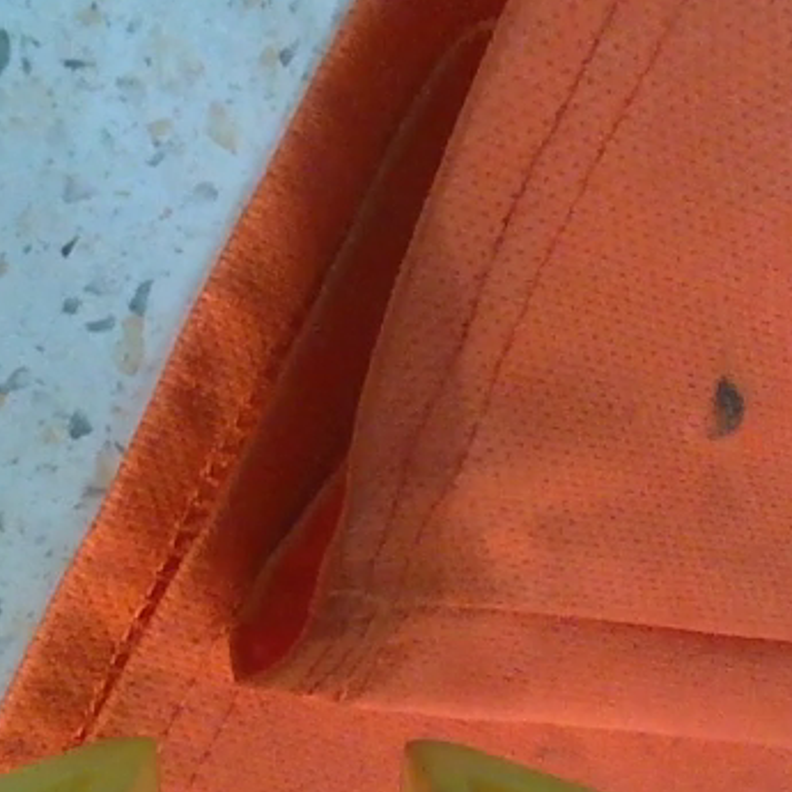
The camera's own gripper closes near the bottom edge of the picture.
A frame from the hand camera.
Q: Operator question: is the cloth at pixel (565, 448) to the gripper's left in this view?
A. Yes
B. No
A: B. No
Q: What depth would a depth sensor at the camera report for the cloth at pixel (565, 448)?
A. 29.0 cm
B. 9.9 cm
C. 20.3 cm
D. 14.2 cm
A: B. 9.9 cm
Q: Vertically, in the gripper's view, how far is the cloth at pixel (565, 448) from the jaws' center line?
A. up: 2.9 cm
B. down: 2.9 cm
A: A. up: 2.9 cm
